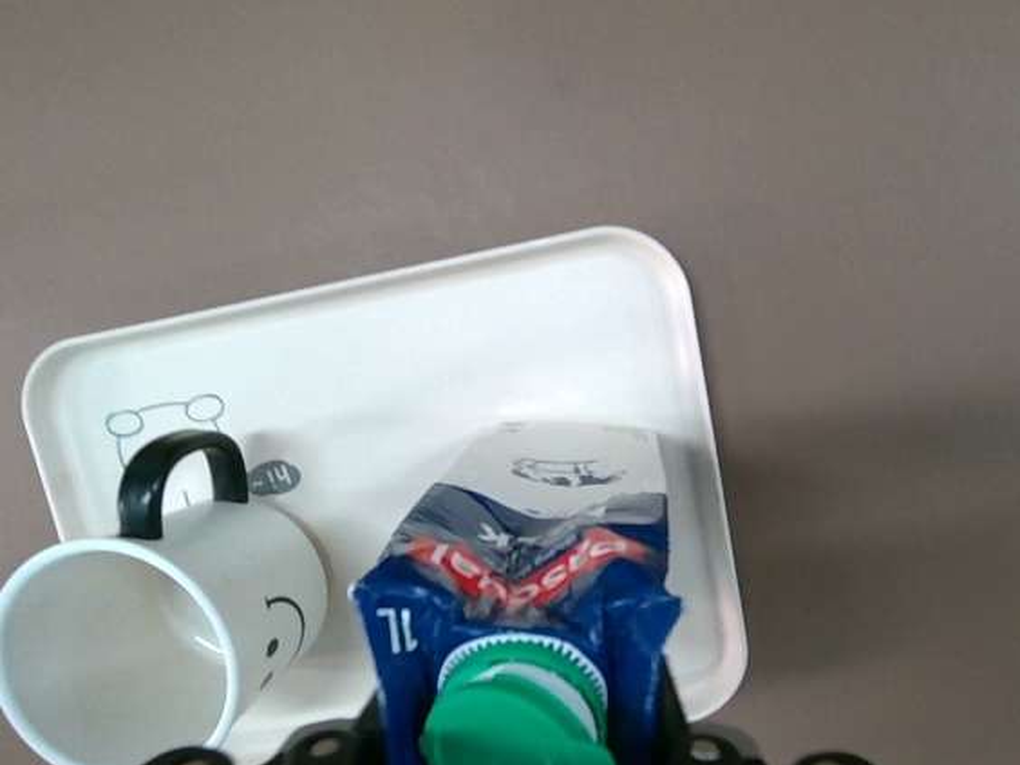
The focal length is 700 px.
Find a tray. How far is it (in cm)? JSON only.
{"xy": [351, 387], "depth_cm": 31.8}
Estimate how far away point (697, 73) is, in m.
0.287
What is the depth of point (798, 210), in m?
0.292
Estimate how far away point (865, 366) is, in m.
0.299
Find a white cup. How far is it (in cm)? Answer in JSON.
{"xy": [141, 637], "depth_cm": 30.8}
